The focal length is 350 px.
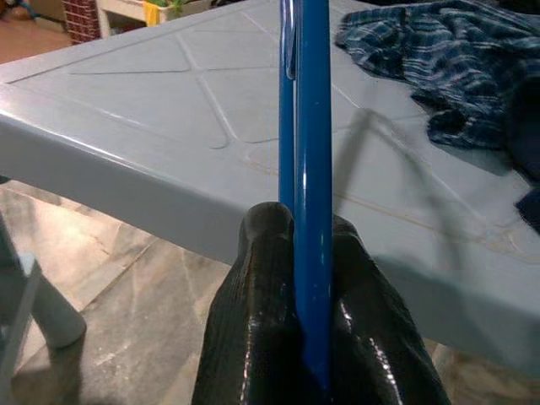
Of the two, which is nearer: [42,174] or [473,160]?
[42,174]

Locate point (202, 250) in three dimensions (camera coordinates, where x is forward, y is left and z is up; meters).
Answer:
(0.177, 0.037, -0.024)

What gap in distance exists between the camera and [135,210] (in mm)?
176

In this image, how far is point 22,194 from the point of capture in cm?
110.2

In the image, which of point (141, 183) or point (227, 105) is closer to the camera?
point (141, 183)

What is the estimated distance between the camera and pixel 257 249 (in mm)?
71

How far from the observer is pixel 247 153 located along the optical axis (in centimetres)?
19.4

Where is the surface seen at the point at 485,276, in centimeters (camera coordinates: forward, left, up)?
(15.9, -9.8, -3.4)

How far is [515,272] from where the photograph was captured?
165 mm

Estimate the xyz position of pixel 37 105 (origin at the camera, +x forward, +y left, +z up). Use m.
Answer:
(0.191, 0.133, 0.055)

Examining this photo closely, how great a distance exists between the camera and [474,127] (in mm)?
239

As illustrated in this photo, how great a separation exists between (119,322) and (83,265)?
21.9 cm

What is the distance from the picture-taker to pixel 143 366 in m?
0.792

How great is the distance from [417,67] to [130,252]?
0.928m

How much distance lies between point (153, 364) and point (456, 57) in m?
0.839

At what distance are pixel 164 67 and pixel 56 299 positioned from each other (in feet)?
2.299

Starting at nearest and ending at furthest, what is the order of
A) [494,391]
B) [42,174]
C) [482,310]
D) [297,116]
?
[297,116] → [482,310] → [42,174] → [494,391]

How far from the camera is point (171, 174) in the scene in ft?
0.546

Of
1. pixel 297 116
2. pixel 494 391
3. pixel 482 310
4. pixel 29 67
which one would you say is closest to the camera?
pixel 297 116

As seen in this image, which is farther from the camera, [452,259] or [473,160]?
[473,160]

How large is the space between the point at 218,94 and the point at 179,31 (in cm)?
15.4

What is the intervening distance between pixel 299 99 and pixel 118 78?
208mm

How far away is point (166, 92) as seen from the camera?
235 millimetres
